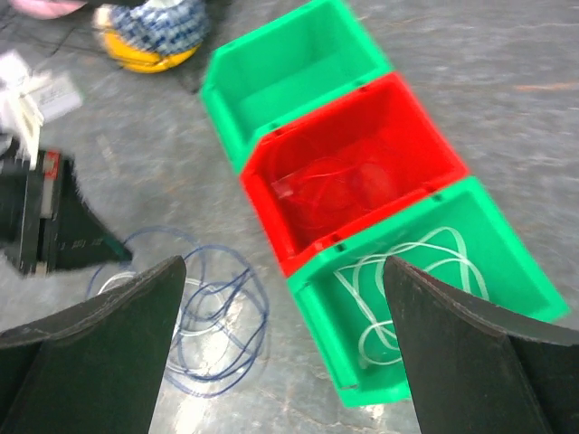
1. Is point (x=481, y=177) further away from the camera than point (x=143, y=404)? Answer yes or no.
Yes
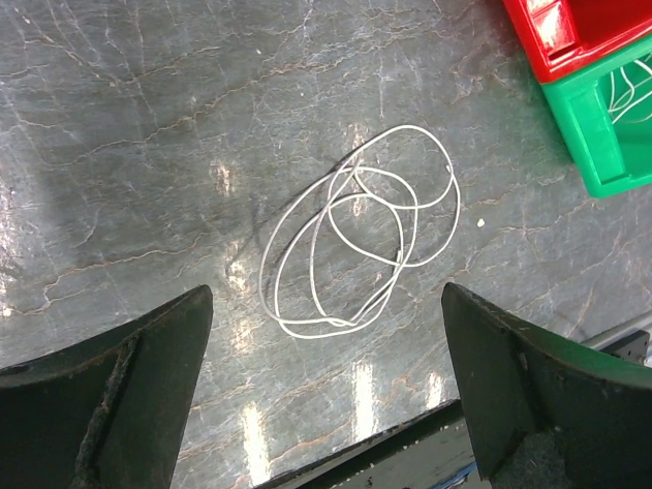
2. Is point (x=634, y=294) further away from the camera than point (x=477, y=275)? Answer yes or no.
Yes
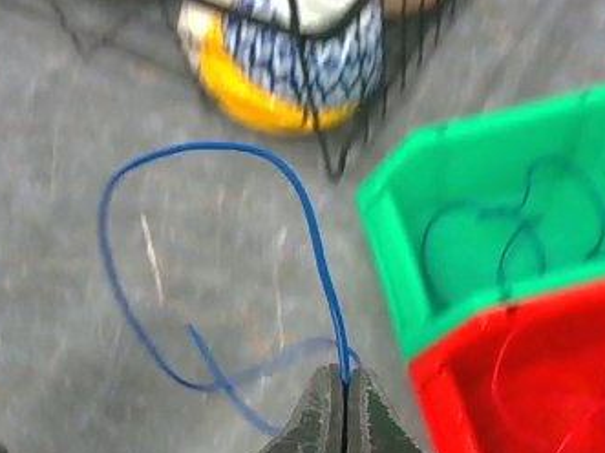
3. Is point (x=172, y=198) further away from the camera than point (x=503, y=280)? Answer yes or no.
Yes
